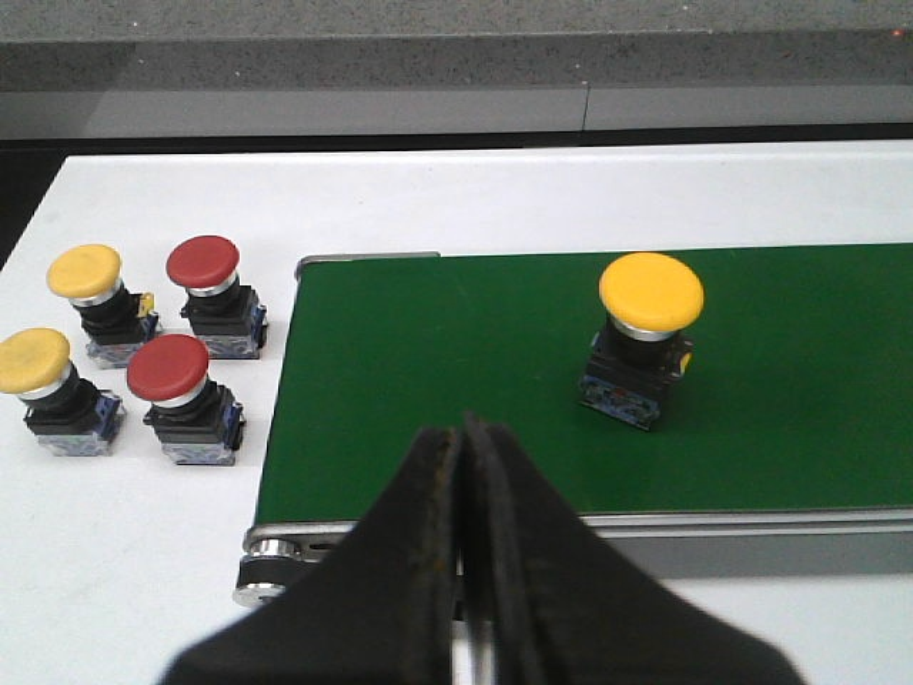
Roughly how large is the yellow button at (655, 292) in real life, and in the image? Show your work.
Actual size ≈ 3.9 cm
Edge pixels: (599, 292), (702, 292)
Apparent size = 702 - 599 = 103 px
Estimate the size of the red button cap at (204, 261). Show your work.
Actual size ≈ 3.7 cm
Edge pixels: (167, 261), (237, 261)
Apparent size = 237 - 167 = 70 px
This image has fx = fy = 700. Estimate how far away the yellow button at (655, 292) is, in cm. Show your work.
Depth = focal length * actual size / apparent size = 700 * 3.9 / 103 = 26.5 cm
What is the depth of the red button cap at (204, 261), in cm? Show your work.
Depth = focal length * actual size / apparent size = 700 * 3.7 / 70 = 37.0 cm
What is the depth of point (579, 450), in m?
0.304
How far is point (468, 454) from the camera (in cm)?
11.2
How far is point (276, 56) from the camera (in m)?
0.494
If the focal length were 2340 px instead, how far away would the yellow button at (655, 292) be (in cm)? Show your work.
Depth = focal length * actual size / apparent size = 2340 * 3.9 / 103 = 88.6 cm
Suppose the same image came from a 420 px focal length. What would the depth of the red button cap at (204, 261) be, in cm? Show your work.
Depth = focal length * actual size / apparent size = 420 * 3.7 / 70 = 22.2 cm
